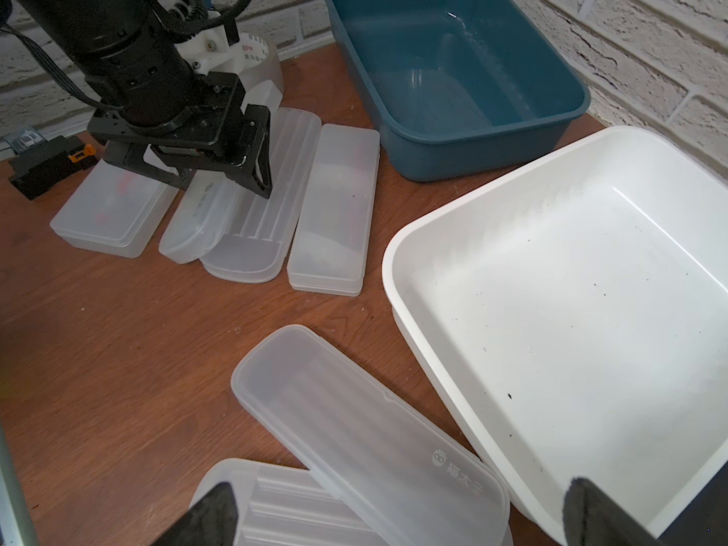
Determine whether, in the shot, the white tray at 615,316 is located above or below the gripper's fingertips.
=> Above
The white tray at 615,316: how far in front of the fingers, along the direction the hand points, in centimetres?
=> Approx. 23.2 centimetres
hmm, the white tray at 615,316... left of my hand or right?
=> Right
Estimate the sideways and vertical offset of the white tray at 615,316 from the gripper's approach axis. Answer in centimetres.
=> 20.1 centimetres right, 7.1 centimetres down
